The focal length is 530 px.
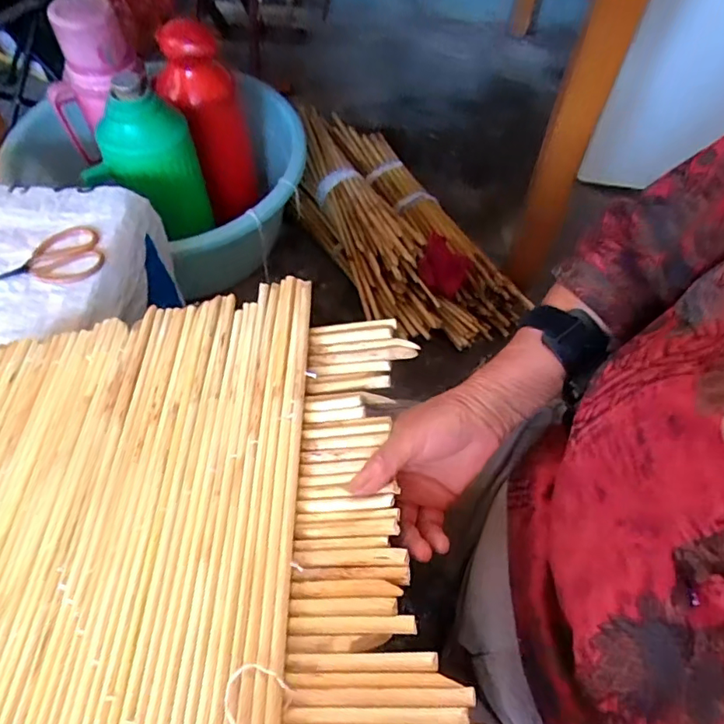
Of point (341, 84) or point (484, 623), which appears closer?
point (484, 623)

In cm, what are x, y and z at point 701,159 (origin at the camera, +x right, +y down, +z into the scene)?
(20.9, -12.4, 32.7)

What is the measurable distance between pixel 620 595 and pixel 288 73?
1.39m

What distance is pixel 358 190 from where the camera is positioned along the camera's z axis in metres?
0.92

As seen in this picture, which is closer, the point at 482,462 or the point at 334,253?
the point at 482,462

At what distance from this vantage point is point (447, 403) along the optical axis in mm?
360

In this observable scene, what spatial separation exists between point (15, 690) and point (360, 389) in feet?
0.95

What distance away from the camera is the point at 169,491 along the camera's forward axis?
38.2 cm

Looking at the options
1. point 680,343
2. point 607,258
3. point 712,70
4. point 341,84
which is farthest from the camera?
point 341,84

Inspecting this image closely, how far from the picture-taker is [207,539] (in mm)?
356

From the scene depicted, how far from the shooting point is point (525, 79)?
47.16 inches

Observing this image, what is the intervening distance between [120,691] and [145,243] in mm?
510

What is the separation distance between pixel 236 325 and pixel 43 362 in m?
0.19

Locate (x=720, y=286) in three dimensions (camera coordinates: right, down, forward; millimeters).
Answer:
(171, -36, 250)

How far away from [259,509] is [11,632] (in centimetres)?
17.8

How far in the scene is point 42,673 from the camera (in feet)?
1.08

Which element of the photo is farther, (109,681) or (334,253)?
(334,253)

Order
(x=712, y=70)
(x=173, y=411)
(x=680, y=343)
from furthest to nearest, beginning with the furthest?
(x=712, y=70) > (x=173, y=411) > (x=680, y=343)

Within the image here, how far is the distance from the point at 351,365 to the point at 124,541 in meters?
0.20

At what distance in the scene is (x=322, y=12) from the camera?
54.66 inches

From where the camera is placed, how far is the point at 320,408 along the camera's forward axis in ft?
1.32

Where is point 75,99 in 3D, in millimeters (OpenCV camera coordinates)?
(-425, -388, 824)

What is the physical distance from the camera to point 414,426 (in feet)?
1.16
